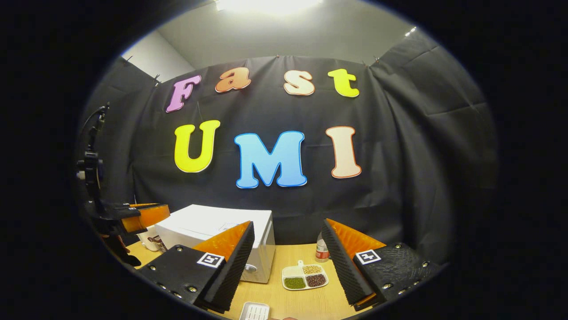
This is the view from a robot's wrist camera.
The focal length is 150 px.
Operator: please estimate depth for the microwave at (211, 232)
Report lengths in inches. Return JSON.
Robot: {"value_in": 13.6}
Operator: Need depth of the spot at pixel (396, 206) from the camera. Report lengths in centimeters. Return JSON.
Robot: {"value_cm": 56.8}
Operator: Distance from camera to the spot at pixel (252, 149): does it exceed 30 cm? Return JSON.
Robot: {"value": true}
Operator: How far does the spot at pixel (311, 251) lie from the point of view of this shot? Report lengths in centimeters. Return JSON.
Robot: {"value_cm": 53.2}
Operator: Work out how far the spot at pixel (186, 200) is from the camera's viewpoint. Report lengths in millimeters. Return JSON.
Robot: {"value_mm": 634}
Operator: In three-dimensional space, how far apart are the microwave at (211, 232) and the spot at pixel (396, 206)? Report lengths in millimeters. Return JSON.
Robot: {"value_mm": 872}
